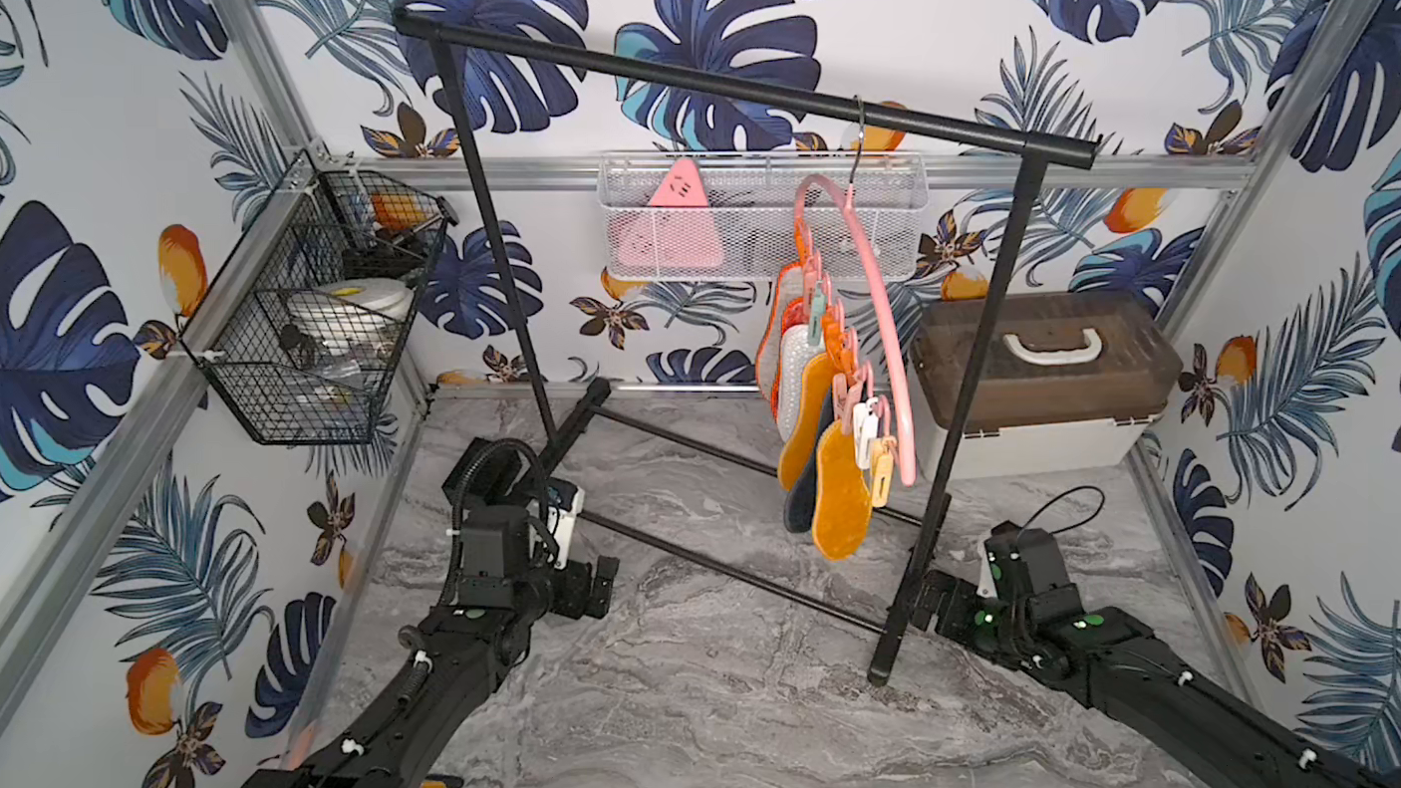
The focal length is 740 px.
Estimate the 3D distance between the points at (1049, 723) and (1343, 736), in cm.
30.5
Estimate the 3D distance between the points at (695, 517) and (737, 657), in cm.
22.7
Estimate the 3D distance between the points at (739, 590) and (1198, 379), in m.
0.742
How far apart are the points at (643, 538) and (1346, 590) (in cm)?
83.7
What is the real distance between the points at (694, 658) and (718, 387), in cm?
52.1
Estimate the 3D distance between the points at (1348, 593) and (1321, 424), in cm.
19.2
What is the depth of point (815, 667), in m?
0.937
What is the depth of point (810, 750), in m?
0.876
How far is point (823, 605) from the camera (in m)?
0.972
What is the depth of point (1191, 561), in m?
1.097
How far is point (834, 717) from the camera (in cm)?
89.9
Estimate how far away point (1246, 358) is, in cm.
99.3
